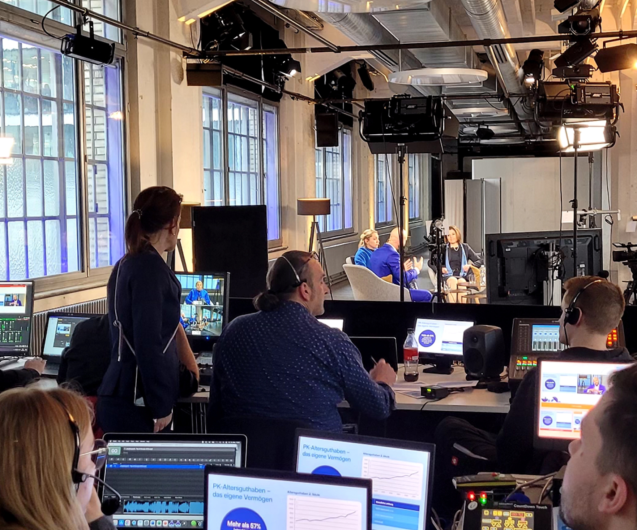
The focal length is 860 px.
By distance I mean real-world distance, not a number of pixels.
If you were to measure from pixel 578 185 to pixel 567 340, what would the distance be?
13931mm

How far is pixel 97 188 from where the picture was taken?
7.61m

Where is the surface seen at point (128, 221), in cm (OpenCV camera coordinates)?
(-80, -18, 361)

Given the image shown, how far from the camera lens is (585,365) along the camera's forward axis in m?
3.25

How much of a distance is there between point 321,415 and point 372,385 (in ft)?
0.71

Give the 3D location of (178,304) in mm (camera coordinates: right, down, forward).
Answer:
(-585, 165, 3562)

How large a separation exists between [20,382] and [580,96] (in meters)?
6.31

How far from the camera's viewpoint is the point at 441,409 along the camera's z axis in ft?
13.8

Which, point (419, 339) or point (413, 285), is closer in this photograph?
point (419, 339)

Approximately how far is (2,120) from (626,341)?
4496 mm

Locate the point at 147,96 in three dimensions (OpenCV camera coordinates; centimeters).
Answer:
(-164, -161, 817)

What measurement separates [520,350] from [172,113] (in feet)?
16.7

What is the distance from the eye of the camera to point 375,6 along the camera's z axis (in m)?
4.69

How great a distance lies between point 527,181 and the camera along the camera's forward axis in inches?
690

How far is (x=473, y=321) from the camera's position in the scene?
4.97 meters

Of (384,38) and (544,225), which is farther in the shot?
(544,225)

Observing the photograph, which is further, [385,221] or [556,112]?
[385,221]

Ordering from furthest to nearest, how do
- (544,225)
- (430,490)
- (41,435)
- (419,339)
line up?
(544,225) > (419,339) > (430,490) > (41,435)

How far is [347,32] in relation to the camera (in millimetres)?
8204

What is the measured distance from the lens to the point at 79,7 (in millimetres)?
6115

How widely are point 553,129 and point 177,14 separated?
1343 centimetres

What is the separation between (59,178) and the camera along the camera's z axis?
697 cm

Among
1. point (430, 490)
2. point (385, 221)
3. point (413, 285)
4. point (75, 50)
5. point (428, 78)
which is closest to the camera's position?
point (430, 490)
